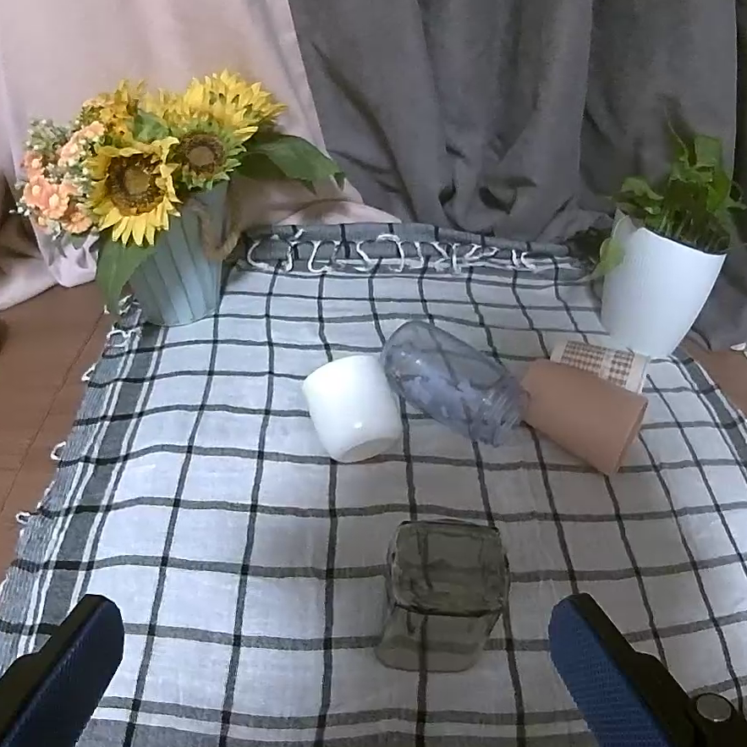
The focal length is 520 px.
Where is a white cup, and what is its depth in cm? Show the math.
Position in the image: (353, 405)
Opposite edges: (334, 361), (373, 456)
Size in the image = √((373 − 334)² + (456 − 361)²) = 103 px
True size ≈ 7.8 cm
Depth = focal length × true size ÷ size in the image = 520 × 7.8 ÷ 103 = 39.4 cm
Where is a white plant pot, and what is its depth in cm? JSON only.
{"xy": [654, 294], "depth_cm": 47.0}
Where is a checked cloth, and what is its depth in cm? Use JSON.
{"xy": [198, 504], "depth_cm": 38.8}
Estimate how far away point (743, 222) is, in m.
0.45
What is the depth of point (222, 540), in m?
0.37
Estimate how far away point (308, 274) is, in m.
0.63
